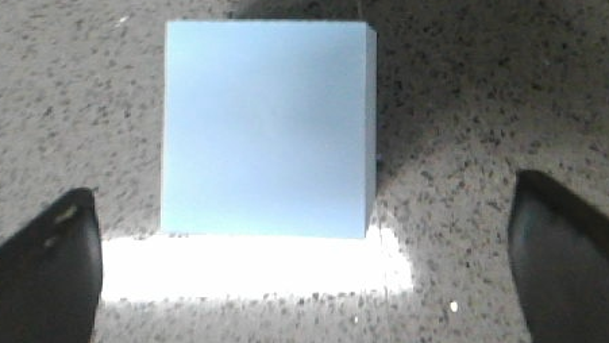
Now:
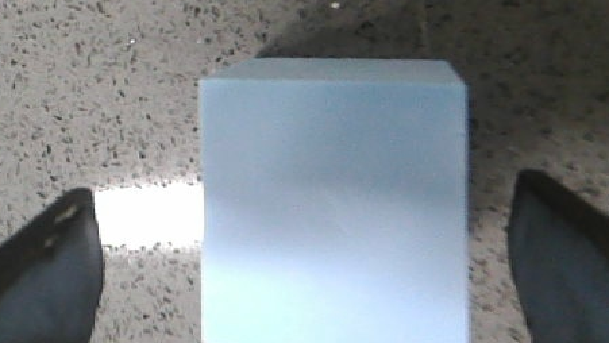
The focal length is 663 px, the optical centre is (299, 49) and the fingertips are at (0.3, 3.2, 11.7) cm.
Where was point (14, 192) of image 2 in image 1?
[18, 146]
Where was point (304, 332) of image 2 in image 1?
[236, 215]
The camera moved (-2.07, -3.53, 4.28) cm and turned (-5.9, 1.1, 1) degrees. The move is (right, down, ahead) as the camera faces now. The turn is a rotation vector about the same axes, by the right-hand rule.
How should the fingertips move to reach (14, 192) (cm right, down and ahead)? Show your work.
Same point in image 1: (18, 146)
Lens distortion: small
Without the rotation = (18, 146) rotated by (5.9, -1.1, -1) degrees = (7, 83)
Shift in y = 83 − 192 = -109 px
Pixels from centre = 83 − 49 = 34 px
Depth = (focal length × move down − pixels from centre × move ahead) ÷ shift = (663 × (-3.53) − 34 × 4.28) ÷ (-109) = (-2340.39 − 145.52) ÷ (-109) = -2485.91 ÷ (-109) = 22.8 cm
Right of the camera = (x − centre x) × depth ÷ focal length = (14 − 299) × 22.8 ÷ 663 = -9.8 cm
Down from the camera = (y − centre y) × depth ÷ focal length = (192 − 49) × 22.8 ÷ 663 = 4.9 cm
From the fingertips = (right, down, depth) − fingertips = (-9.8, 4.9, 22.8) − (0.3, 3.2, 11.7) = (-10.1, 1.7, 11.1) cm
Between the fingers? no
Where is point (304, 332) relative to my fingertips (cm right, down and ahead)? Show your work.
Same point in image 1: (236, 215)
Lens distortion: small
Without the rotation = (236, 215) rotated by (5.9, -1.1, -1) degrees = (227, 145)
Shift in y = 145 − 332 = -187 px
Pixels from centre = 145 − 49 = 96 px
Depth = (focal length × move down − pixels from centre × move ahead) ÷ shift = (663 × (-3.53) − 96 × 4.28) ÷ (-187) = (-2340.39 − 410.88) ÷ (-187) = -2751.27 ÷ (-187) = 14.7 cm
Right of the camera = (x − centre x) × depth ÷ focal length = (304 − 299) × 14.7 ÷ 663 = 0.1 cm
Down from the camera = (y − centre y) × depth ÷ focal length = (332 − 49) × 14.7 ÷ 663 = 6.3 cm
From the fingertips = (right, down, depth) − fingertips = (0.1, 6.3, 14.7) − (0.3, 3.2, 11.7) = (-0.2, 3.1, 3.0) cm
Between the fingers? no
